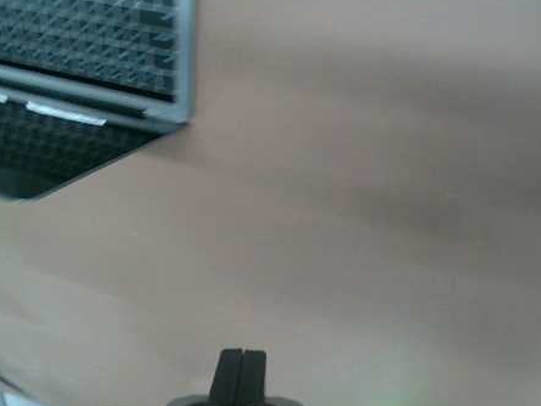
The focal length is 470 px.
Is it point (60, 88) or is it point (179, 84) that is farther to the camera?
point (60, 88)

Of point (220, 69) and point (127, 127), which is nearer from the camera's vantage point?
point (220, 69)

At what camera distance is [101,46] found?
0.449 meters

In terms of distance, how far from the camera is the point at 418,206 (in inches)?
16.74

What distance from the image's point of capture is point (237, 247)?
1.684 feet

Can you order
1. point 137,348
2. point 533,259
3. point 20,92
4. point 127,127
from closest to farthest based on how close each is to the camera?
1. point 533,259
2. point 127,127
3. point 20,92
4. point 137,348

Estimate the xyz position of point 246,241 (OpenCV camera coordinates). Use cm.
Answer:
(-2.6, 4.1, 50.6)

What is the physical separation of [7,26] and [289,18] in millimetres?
295

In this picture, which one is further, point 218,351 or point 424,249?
point 218,351

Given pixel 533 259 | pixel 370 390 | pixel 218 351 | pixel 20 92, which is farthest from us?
pixel 218 351

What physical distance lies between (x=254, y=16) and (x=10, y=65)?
0.278 meters

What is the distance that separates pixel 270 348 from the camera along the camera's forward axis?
56.6 centimetres

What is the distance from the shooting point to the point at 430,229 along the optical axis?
1.413 feet

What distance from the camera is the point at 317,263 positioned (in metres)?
0.487

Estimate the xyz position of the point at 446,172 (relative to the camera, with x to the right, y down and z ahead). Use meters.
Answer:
(0.152, -0.027, 0.403)

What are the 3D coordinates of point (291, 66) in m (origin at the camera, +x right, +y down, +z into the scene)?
(0.018, -0.118, 0.407)

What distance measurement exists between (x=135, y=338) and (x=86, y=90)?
342mm

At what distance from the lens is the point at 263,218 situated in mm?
485

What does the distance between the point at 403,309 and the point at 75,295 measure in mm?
435

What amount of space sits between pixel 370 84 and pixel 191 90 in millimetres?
166

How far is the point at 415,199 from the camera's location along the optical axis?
1.388ft

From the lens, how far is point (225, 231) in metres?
0.510

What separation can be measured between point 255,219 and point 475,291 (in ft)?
0.741
